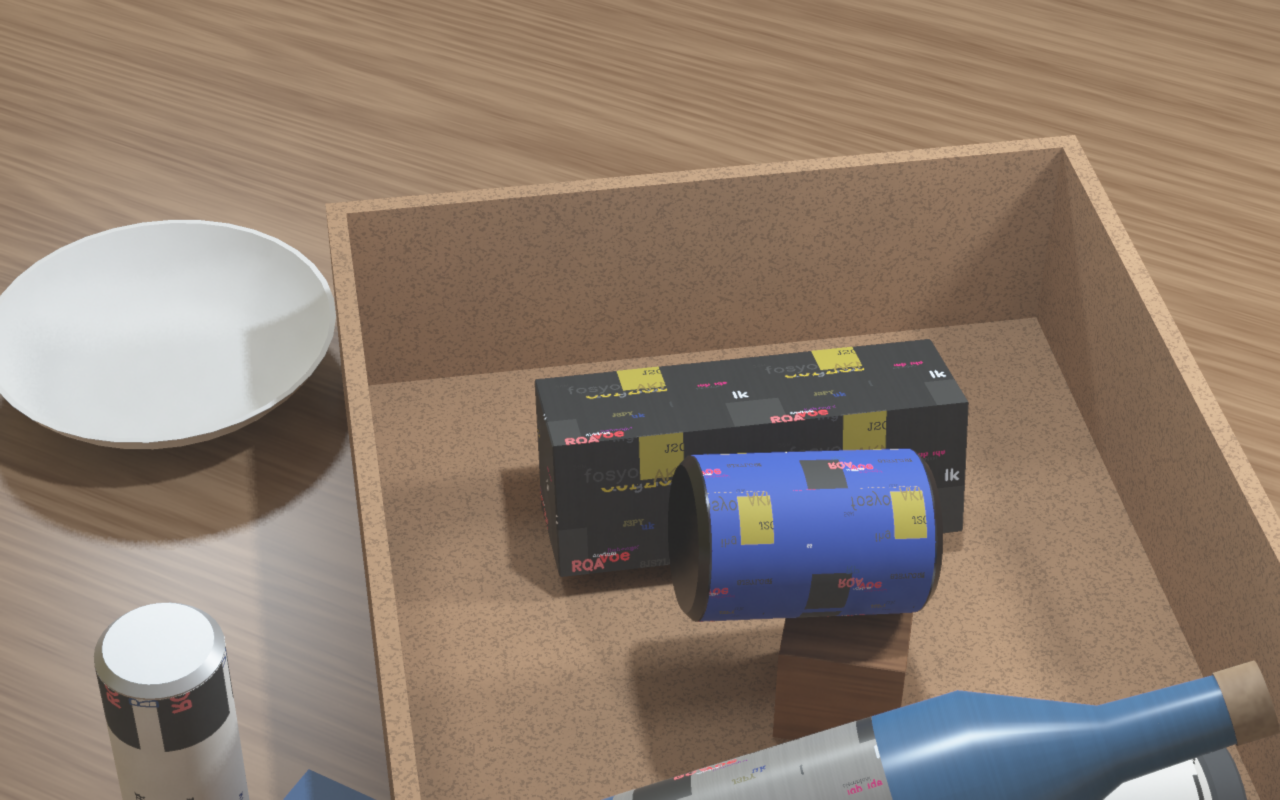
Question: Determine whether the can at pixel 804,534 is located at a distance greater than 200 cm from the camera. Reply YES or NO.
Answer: NO

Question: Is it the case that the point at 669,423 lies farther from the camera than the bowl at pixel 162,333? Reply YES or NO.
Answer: NO

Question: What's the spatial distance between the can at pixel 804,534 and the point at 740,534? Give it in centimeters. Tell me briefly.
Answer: My estimate is 2.8 cm.

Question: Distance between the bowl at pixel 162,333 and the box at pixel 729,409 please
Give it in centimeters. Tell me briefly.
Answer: Around 35.4 cm.

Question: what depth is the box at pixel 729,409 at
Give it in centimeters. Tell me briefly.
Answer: That's 114.8 cm.

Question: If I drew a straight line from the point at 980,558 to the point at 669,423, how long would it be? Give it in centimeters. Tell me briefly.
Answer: About 18.0 cm, straight-line.

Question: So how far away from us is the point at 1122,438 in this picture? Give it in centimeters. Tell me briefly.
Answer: Roughly 121.2 cm.

